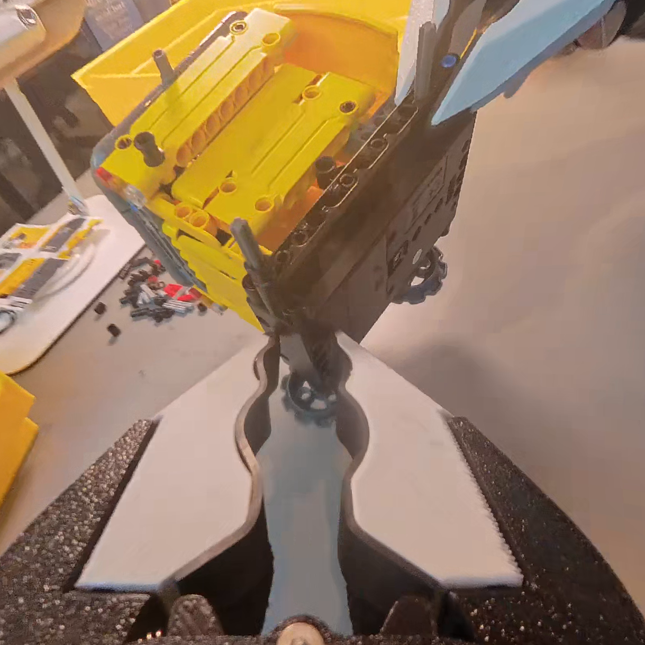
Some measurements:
camera range to the grey counter at <629, 366> (inches): 8.0
the spot at <111, 389> / the grey counter at <629, 366> distance (inches): 12.3
the spot at <147, 81> camera range (inches): 15.4
